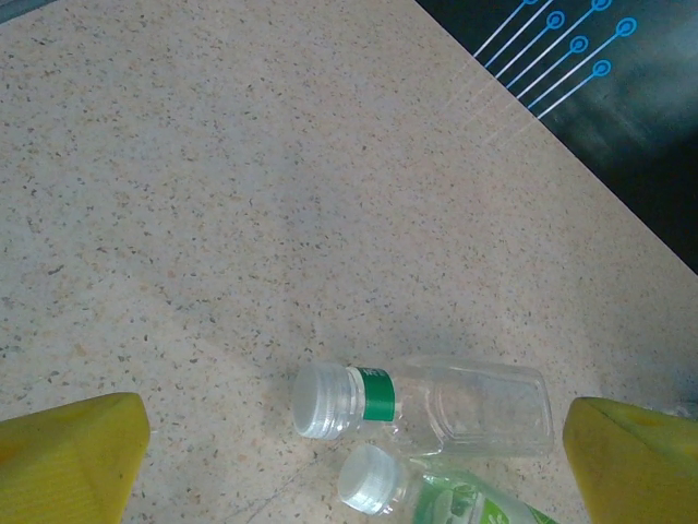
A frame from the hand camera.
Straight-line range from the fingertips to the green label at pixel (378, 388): 14.6 cm.
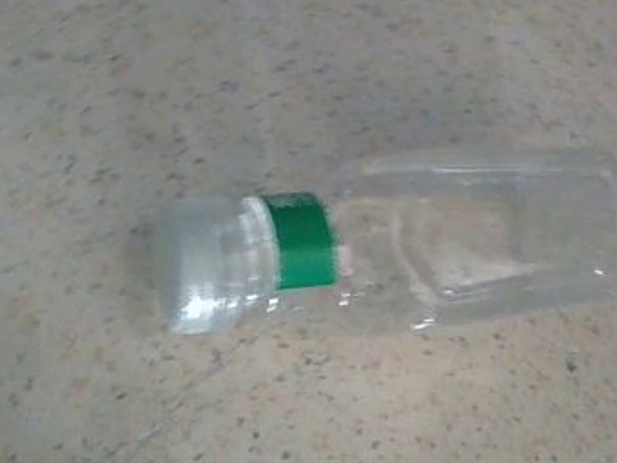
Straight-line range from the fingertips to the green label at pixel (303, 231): 11.8 cm.
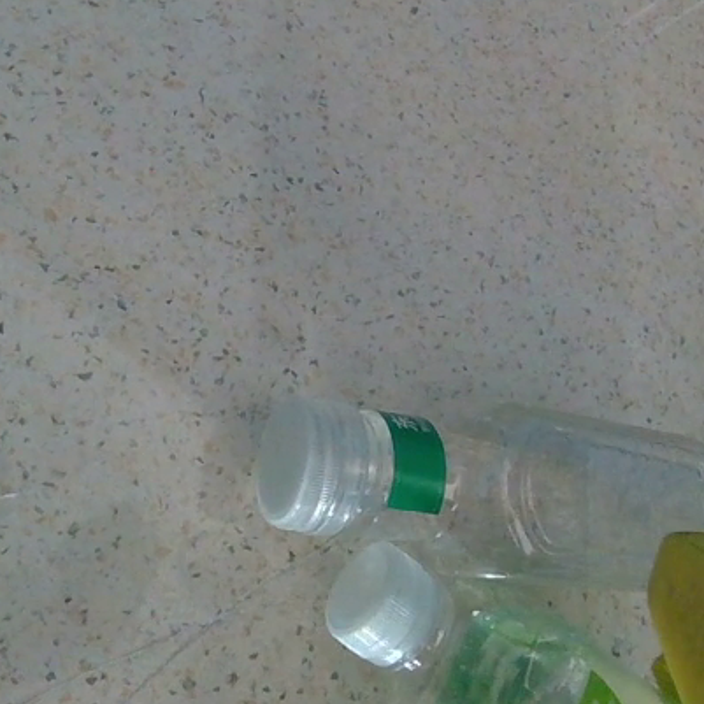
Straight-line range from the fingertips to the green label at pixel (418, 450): 11.7 cm.
